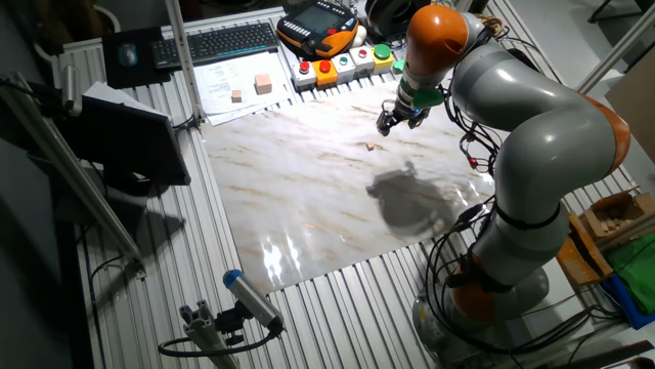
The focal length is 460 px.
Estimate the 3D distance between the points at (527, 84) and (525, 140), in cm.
14.9
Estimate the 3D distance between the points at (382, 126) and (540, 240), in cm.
56.1
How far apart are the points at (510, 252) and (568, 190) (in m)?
0.18
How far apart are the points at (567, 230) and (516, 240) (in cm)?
9.0
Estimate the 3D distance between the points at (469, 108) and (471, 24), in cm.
24.4
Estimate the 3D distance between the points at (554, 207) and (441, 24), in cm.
42.8
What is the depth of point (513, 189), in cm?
74.6
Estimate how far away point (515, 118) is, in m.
0.84
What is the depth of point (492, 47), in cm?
87.4
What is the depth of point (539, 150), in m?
0.70
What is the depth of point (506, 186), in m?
0.76
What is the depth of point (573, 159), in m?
0.70
